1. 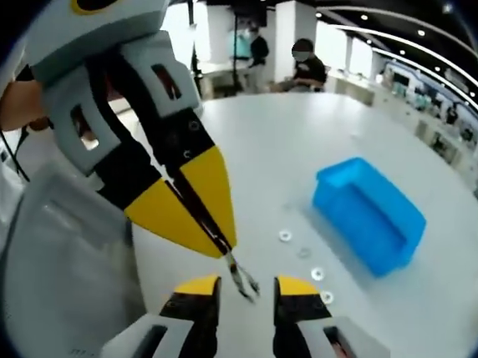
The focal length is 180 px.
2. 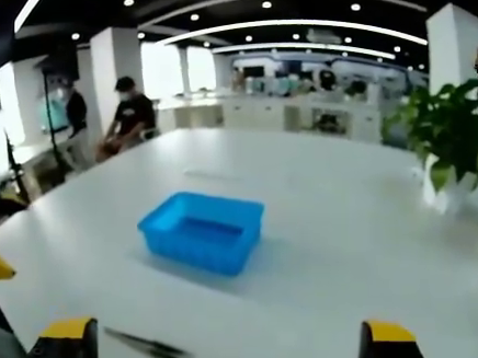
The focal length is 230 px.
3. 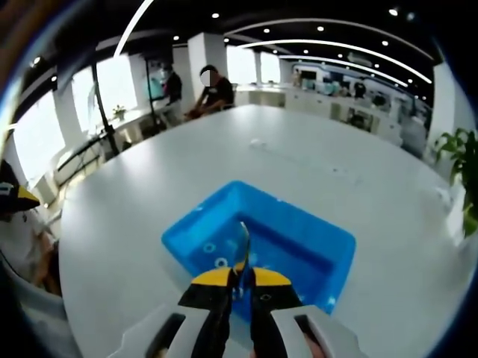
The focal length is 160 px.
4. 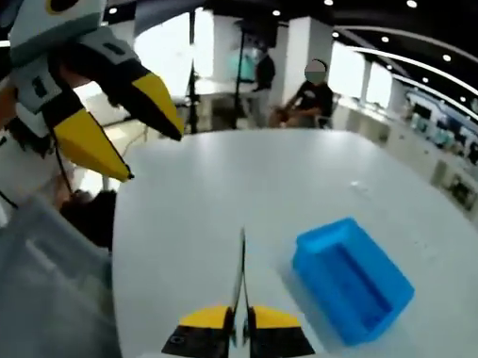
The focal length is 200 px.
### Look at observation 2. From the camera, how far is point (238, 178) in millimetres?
604 millimeters

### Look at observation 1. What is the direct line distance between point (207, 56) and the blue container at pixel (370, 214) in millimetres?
3654 millimeters

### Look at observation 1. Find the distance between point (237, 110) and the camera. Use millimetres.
551 millimeters

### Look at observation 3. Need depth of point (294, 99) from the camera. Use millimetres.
1936 millimeters

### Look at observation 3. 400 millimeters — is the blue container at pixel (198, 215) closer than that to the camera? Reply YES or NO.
YES

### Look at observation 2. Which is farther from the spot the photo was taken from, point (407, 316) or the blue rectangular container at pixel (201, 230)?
the blue rectangular container at pixel (201, 230)

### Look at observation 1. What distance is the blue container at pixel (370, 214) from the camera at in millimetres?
225 millimeters

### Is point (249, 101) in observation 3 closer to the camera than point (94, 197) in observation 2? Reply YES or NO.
NO

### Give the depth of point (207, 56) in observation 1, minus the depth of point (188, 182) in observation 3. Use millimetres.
2492 millimeters

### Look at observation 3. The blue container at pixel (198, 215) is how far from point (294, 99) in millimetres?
2372 millimeters

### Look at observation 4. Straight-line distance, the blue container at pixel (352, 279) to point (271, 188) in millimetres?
257 millimeters

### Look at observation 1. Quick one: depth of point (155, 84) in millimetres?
64 millimeters

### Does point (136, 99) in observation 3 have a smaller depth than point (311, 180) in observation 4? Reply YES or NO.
NO

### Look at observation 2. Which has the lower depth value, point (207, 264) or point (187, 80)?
point (207, 264)

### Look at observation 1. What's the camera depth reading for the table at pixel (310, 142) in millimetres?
388 millimeters

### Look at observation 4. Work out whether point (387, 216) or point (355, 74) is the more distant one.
point (355, 74)

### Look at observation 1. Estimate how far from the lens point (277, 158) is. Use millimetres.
339 millimeters

